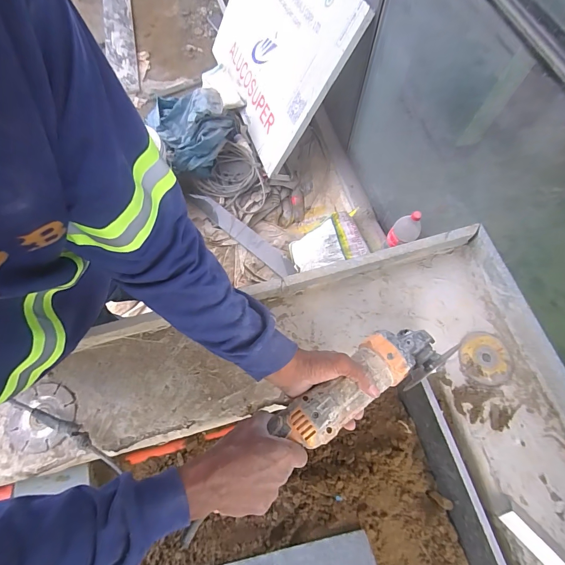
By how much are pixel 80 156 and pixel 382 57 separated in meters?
1.448

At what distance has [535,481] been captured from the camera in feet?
1.576

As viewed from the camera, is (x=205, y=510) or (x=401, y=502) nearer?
(x=205, y=510)

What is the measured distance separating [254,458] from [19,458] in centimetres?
39.3

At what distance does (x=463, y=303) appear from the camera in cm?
58.3

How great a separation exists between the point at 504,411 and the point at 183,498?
484mm

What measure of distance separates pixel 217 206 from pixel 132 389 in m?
1.119

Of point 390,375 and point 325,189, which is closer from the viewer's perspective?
point 390,375

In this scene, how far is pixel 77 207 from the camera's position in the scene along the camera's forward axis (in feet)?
0.824

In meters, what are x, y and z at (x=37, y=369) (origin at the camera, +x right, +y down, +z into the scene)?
(-0.252, 0.090, 0.340)

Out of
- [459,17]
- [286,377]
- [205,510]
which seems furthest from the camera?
[459,17]

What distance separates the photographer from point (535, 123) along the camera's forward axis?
1.544m

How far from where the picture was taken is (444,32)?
1.272 m

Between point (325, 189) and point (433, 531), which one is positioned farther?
point (325, 189)

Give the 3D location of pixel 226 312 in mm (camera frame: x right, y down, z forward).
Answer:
(-68, 37, 400)

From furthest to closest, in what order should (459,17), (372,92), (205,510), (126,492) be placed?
(372,92) → (459,17) → (205,510) → (126,492)

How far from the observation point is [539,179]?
1.447 m

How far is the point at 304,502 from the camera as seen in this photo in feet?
1.763

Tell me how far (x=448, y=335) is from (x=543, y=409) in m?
0.171

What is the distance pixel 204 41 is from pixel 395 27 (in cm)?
128.9

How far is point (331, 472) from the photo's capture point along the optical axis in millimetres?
545

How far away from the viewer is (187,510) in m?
0.333

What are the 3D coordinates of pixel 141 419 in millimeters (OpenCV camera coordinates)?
(-225, 218, 525)
